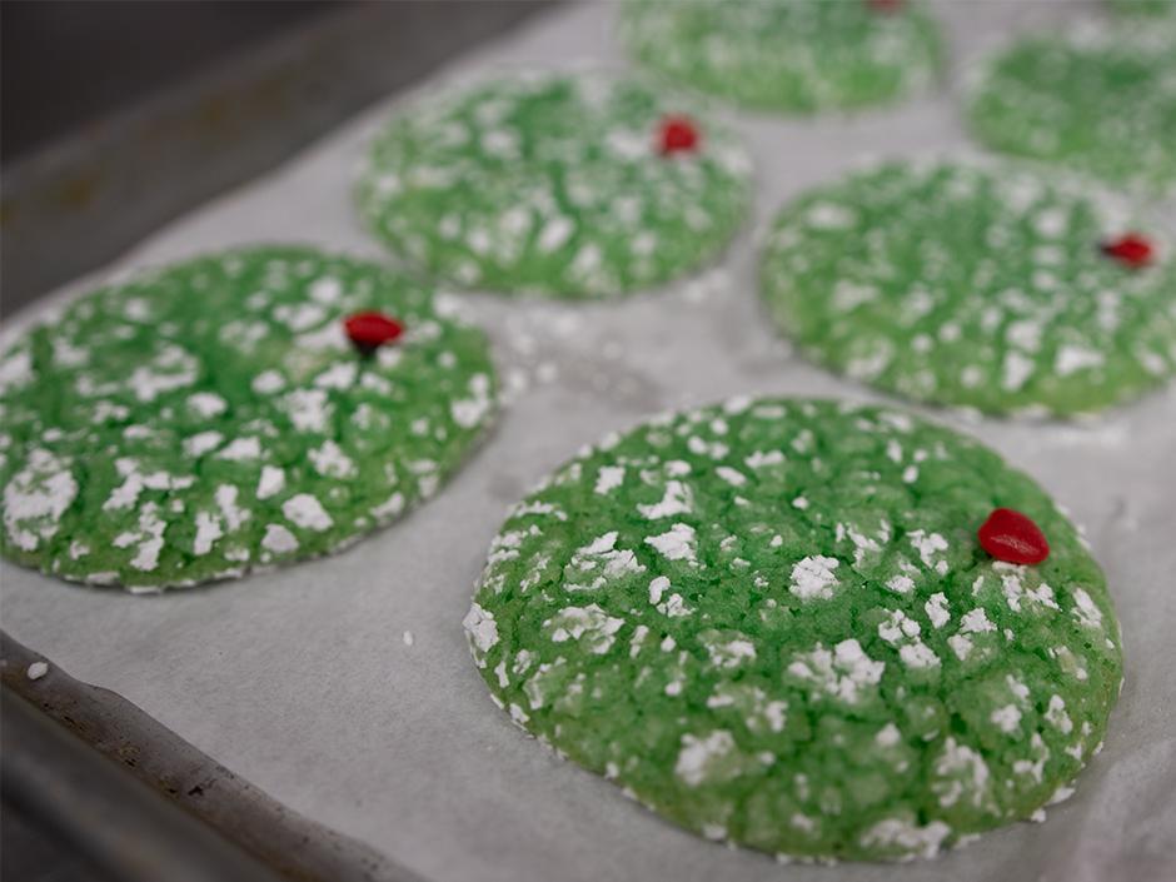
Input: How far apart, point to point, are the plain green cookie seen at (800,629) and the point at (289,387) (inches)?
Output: 3.0 in
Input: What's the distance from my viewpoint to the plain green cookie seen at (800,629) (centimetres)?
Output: 18.4 cm
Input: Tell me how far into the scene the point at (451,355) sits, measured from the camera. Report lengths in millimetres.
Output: 226 mm
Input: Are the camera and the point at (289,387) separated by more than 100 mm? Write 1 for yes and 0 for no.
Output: 1
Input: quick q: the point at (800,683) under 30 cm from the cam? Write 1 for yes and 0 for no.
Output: 1
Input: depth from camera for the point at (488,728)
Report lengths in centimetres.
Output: 18.5 cm
